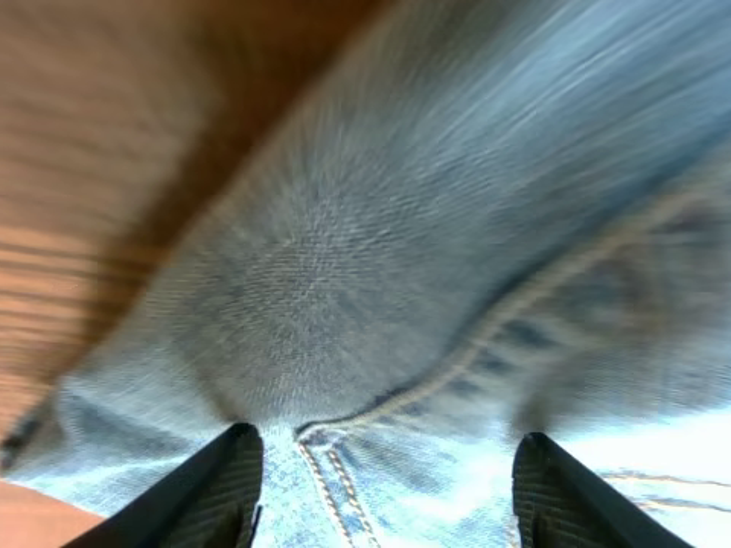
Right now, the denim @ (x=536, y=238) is 2 inches from the gripper tips.
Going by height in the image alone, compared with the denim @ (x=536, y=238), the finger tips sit lower.
